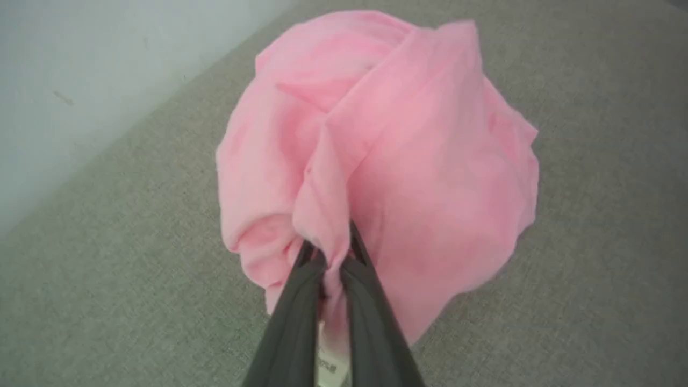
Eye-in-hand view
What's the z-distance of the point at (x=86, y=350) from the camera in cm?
14.9

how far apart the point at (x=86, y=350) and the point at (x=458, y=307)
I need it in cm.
22.0

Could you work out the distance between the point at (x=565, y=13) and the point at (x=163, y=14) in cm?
43.1

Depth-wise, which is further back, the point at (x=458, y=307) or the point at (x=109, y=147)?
point at (x=109, y=147)

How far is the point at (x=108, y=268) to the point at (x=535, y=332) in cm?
26.5

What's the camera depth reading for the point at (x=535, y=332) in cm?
13.5

